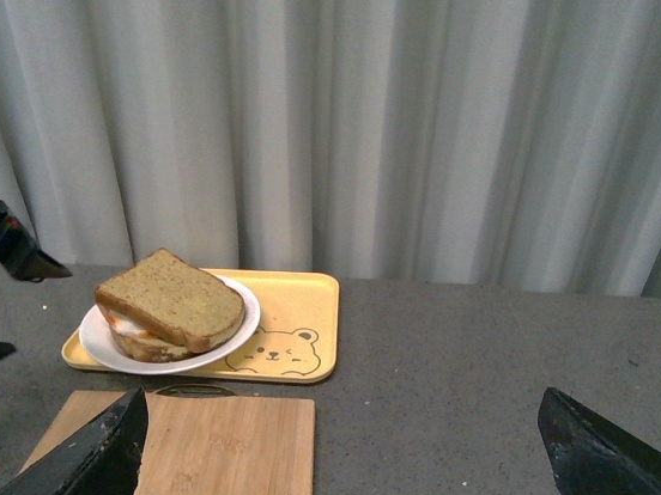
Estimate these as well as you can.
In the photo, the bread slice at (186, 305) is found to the left of the gripper.
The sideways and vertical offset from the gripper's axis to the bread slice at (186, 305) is 127 millimetres left and 203 millimetres down.
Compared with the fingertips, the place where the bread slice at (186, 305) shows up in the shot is higher.
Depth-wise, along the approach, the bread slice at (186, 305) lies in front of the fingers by 369 millimetres.
